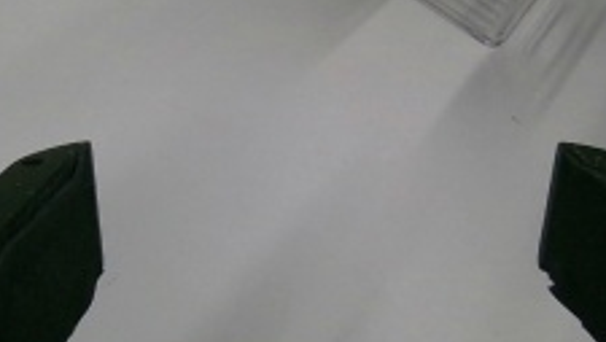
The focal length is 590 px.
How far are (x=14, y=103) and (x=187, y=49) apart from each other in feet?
0.254

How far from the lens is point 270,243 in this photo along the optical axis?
225 mm

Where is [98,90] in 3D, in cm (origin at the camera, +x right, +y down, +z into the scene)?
(-8.6, -3.4, 24.4)

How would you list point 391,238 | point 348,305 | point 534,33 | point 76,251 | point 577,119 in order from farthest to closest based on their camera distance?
point 534,33, point 577,119, point 391,238, point 348,305, point 76,251

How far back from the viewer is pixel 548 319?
0.235 meters

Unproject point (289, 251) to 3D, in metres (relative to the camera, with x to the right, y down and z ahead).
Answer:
(-0.005, 0.031, 0.225)

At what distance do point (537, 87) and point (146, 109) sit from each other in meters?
0.198

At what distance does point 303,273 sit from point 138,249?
0.061 metres

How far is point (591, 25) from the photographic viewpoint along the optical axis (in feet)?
1.135

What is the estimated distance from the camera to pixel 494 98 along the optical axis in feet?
0.971

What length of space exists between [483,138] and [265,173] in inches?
4.30

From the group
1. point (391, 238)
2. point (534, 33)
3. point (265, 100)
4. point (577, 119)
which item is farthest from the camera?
point (534, 33)

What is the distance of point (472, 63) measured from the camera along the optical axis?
0.306 m

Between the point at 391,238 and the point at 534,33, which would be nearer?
the point at 391,238

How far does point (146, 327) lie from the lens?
0.197 meters

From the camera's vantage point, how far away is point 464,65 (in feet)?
0.995

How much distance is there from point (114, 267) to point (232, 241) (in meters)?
0.044

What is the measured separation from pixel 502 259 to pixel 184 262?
0.131m

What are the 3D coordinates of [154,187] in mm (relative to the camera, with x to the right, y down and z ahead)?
(-58, 6, 226)

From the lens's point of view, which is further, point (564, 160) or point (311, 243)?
point (311, 243)

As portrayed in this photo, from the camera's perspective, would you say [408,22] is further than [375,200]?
Yes

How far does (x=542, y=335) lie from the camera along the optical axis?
231mm

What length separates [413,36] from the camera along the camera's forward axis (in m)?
0.307
